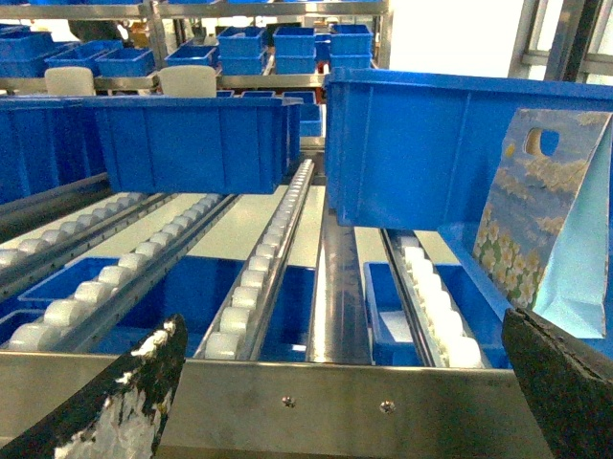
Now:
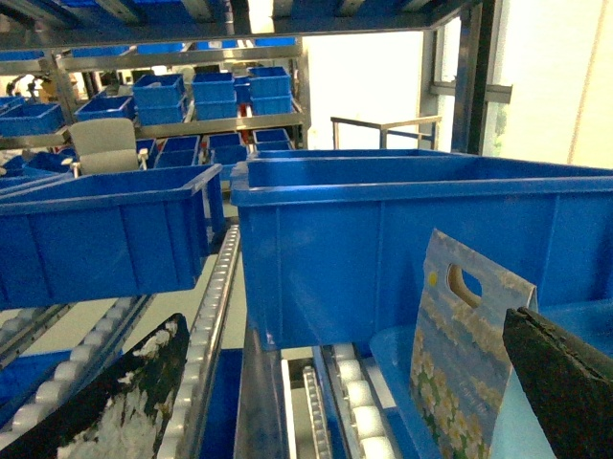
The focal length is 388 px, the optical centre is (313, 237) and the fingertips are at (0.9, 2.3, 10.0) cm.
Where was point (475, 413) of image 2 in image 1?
[535, 247]
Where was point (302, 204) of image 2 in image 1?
[393, 85]
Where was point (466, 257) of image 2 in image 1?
[548, 117]
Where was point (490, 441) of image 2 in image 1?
[547, 262]
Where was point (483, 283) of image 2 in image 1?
[561, 131]
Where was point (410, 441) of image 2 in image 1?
[472, 286]
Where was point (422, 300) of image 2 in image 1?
[496, 177]
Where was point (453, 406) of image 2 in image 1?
[514, 254]
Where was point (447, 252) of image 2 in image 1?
[528, 121]
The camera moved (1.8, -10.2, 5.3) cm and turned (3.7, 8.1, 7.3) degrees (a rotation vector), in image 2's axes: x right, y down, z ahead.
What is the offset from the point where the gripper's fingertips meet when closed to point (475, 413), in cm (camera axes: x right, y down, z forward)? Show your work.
In image 1: (535, 247)
Lens distortion: small
Corrected for the turn = (535, 247) rotated by (-3.7, -8.1, -7.3) degrees = (469, 247)
Parallax in y = 247 - 413 = -166 px
Pixels from centre = 247 - 237 = 10 px
Depth = (focal length * move down - pixels from centre * move ahead) / parallax = (388 * (-10.2) - 10 * 5.3) / (-166) = (-3957.6 - 53) / (-166) = -4010.6 / (-166) = 24.2 cm
Right of the camera ~ 10.2 cm
Down from the camera ~ 11.2 cm
From the fingertips = (right, down, depth) - fingertips = (10.2, 11.2, 24.2) - (0.9, 2.3, 10.0) = (9.3, 8.9, 14.2) cm
Between the fingers? no
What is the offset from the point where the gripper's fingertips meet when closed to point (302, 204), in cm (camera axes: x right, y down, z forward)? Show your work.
In image 1: (393, 85)
Lens distortion: small
Corrected for the turn = (393, 85) rotated by (-3.7, -8.1, -7.3) degrees = (319, 110)
Parallax in y = 110 - 204 = -94 px
Pixels from centre = 110 - 237 = -127 px
Depth = (focal length * move down - pixels from centre * move ahead) / parallax = (388 * (-10.2) - (-127) * 5.3) / (-94) = (-3957.6 - (-673.1)) / (-94) = -3284.5 / (-94) = 34.9 cm
Right of the camera = (x - centre x) * depth / focal length = (302 - 313) * 34.9 / 388 = -1.0 cm
Down from the camera = (y - centre y) * depth / focal length = (204 - 237) * 34.9 / 388 = -3.0 cm
From the fingertips = (right, down, depth) - fingertips = (-1.0, -3.0, 34.9) - (0.9, 2.3, 10.0) = (-1.9, -5.3, 24.9) cm
Between the fingers? no
